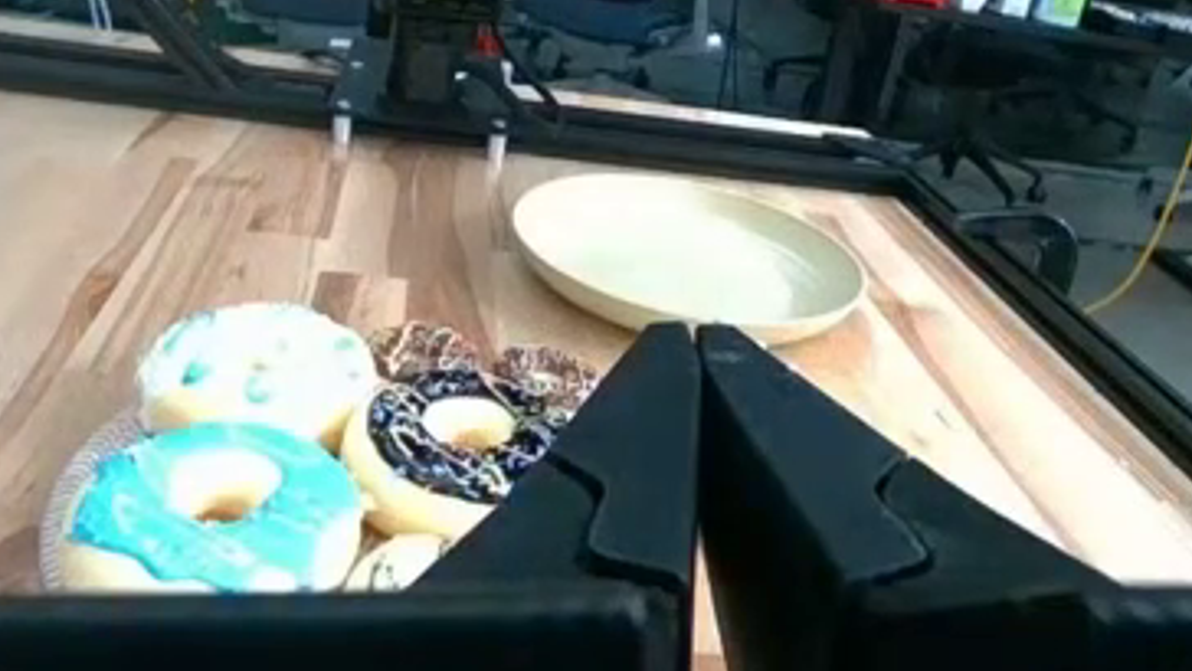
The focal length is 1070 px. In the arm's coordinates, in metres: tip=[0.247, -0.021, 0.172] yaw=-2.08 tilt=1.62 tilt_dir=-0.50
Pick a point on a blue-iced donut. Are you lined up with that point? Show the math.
Blue-iced donut: at (214, 508)
Spot straight below the gripper: below the picture
Error right in the picture ≈ -0.102 m
Error up in the picture ≈ 0.173 m
Picture right, in the arm's axes = (cos(yaw), sin(yaw)) = (cos(-2.08), sin(-2.08)) = (-0.487, -0.873)
Picture up, in the arm's axes = (-sin(yaw), cos(yaw)) = (0.873, -0.487)
Move = error right * picture right + error up * picture up = -0.102 * (-0.487, -0.873) + 0.173 * (0.873, -0.487) = (0.201, 0.005) m
Target = tip + move = (0.247, -0.021) + (0.201, 0.005) = (0.448, -0.016) m
Distance to move = sqrt(0.201^2 + 0.005^2) = 0.201 m
Lined up (within 0.02 m)? 0.201 >= 0.02, so no
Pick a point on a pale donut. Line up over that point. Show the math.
Pale donut: at (260, 361)
Spot straight below the gripper: below the picture
Error right in the picture ≈ -0.110 m
Error up in the picture ≈ 0.244 m
Picture right, in the arm's axes = (cos(yaw), sin(yaw)) = (cos(-2.08), sin(-2.08)) = (-0.487, -0.873)
Picture up, in the arm's axes = (-sin(yaw), cos(yaw)) = (0.873, -0.487)
Move = error right * picture right + error up * picture up = -0.110 * (-0.487, -0.873) + 0.244 * (0.873, -0.487) = (0.267, -0.023) m
Target = tip + move = (0.247, -0.021) + (0.267, -0.023) = (0.514, -0.044) m
Distance to move = sqrt(0.267^2 + (-0.023)^2) = 0.268 m
Lined up before moving (within 0.02 m)? 0.268 >= 0.02, so no
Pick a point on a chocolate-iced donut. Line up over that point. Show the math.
Chocolate-iced donut: at (447, 430)
Spot straight below the gripper: below the picture
Error right in the picture ≈ -0.039 m
Error up in the picture ≈ 0.224 m
Picture right, in the arm's axes = (cos(yaw), sin(yaw)) = (cos(-2.08), sin(-2.08)) = (-0.487, -0.873)
Picture up, in the arm's axes = (-sin(yaw), cos(yaw)) = (0.873, -0.487)
Move = error right * picture right + error up * picture up = -0.039 * (-0.487, -0.873) + 0.224 * (0.873, -0.487) = (0.215, -0.075) m
Target = tip + move = (0.247, -0.021) + (0.215, -0.075) = (0.462, -0.096) m
Distance to move = sqrt(0.215^2 + (-0.075)^2) = 0.228 m
Lined up before moving (within 0.02 m)? 0.228 >= 0.02, so no
